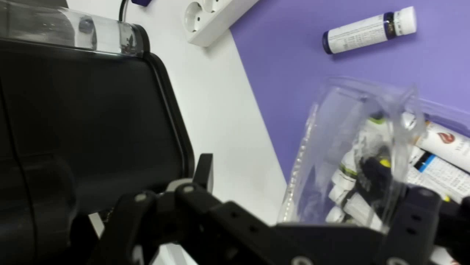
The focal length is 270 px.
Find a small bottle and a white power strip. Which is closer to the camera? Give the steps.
Small bottle: at (376, 29), depth ≈ 24.1 cm
White power strip: at (209, 15), depth ≈ 35.3 cm
Comparison: 24.1 < 35.3
Answer: small bottle
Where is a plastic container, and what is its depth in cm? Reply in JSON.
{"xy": [351, 98], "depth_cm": 27.9}
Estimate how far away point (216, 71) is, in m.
0.409
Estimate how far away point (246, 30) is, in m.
0.362
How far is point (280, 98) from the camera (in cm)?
34.0
